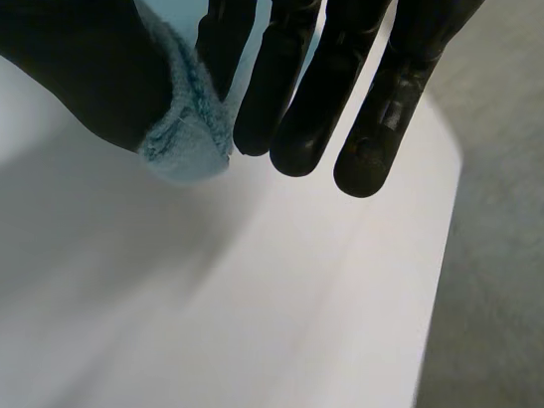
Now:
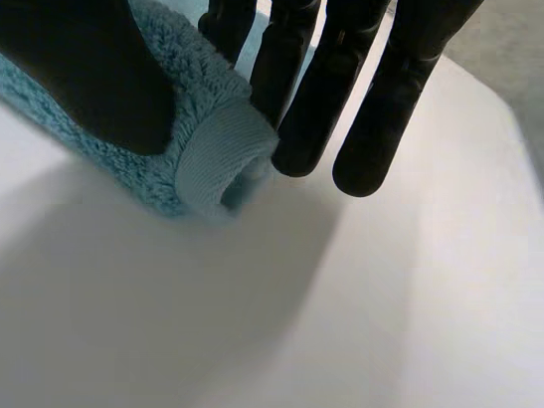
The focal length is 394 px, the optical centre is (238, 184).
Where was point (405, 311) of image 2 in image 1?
[309, 324]
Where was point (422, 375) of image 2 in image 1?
[305, 362]
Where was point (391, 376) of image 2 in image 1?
[288, 360]
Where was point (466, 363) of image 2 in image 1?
[334, 360]
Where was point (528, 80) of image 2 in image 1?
[483, 140]
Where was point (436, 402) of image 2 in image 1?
[308, 378]
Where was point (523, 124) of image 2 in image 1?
[468, 173]
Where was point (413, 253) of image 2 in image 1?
[328, 286]
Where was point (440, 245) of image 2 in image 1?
[348, 282]
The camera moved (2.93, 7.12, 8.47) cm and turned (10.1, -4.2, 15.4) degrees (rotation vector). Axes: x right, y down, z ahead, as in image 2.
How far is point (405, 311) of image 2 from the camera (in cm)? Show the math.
Same point in image 1: (309, 324)
Lens distortion: small
With the camera's turn undone = (309, 324) rotated by (-10.1, 4.2, -15.4) degrees = (394, 380)
Parallax in y = 380 − 311 = 69 px
Pixels from centre = 380 − 184 = 196 px
Depth = (focal length × move down − pixels from centre × move ahead) ÷ parallax = (394 × 7.12 − 196 × 8.47) ÷ 69 = (2805.28 − 1660.12) ÷ 69 = 1145.16 ÷ 69 = 16.6 cm
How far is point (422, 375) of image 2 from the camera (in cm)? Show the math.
Same point in image 1: (305, 362)
Lens distortion: small
With the camera's turn undone = (305, 362) rotated by (-10.1, 4.2, -15.4) degrees = (404, 425)
Parallax in y = 425 − 375 = 50 px
Pixels from centre = 425 − 184 = 241 px
Depth = (focal length × move down − pixels from centre × move ahead) ÷ parallax = (394 × 7.12 − 241 × 8.47) ÷ 50 = (2805.28 − 2041.27) ÷ 50 = 764.01 ÷ 50 = 15.3 cm
